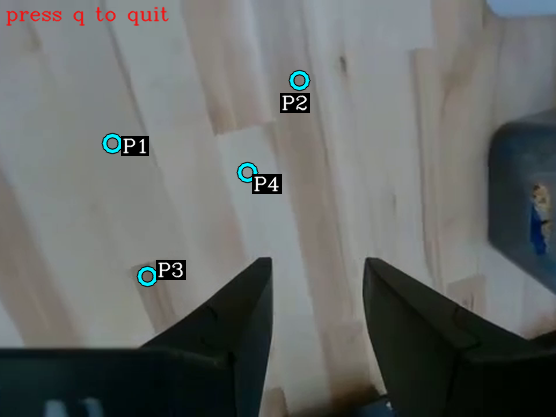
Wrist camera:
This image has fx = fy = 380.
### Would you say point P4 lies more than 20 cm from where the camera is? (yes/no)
Yes.

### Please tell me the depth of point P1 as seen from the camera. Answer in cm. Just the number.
24.9

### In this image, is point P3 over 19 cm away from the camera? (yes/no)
Yes.

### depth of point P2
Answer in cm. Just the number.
26.4

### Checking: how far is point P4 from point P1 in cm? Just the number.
9.2

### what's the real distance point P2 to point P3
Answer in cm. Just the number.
18.3

